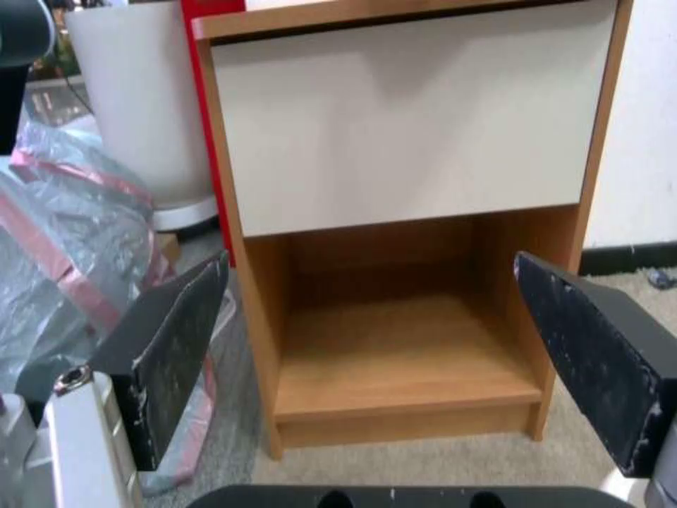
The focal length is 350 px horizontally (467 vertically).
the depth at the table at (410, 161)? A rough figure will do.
About 13 inches
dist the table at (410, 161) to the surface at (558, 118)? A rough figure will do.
About 6 inches
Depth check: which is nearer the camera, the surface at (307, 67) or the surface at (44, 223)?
The surface at (307, 67)
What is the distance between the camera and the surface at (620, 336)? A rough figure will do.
About 3 inches
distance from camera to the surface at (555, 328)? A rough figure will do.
About 4 inches
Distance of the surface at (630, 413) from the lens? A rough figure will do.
About 3 inches
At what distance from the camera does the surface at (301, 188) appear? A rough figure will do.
About 14 inches
